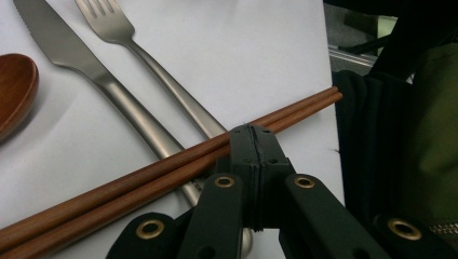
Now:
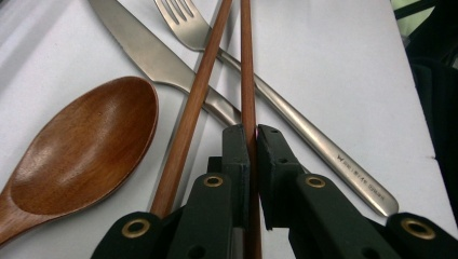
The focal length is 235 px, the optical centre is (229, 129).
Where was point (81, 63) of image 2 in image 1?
out of view
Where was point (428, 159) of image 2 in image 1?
[330, 151]
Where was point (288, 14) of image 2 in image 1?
[215, 15]
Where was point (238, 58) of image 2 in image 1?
[151, 51]
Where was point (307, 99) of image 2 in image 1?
[212, 90]
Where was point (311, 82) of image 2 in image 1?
[221, 75]
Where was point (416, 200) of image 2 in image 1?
hidden
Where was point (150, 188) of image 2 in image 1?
[20, 161]
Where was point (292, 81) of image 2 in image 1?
[201, 73]
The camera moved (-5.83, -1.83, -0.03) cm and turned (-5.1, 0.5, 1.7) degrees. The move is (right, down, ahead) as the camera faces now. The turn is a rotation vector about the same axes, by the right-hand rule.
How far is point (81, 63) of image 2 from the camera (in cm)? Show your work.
In image 1: out of view, so can't triangulate
Depth ≈ 12.6 cm
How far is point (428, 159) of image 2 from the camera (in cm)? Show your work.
In image 1: (330, 151)
Lens distortion: small
Corrected for the turn = (330, 151) rotated by (5.1, -0.5, -1.7) degrees = (327, 127)
Shift in x = 327 - 428 = -101 px
Pixels from centre = 327 - 229 = 98 px
Depth = (focal length · move right - pixels from centre · move ahead) / shift = (235 · (-5.83) - 98 · (-0.03)) / (-101) = (-1370.05 - (-2.94)) / (-101) = -1367.11 / (-101) = 13.5 cm
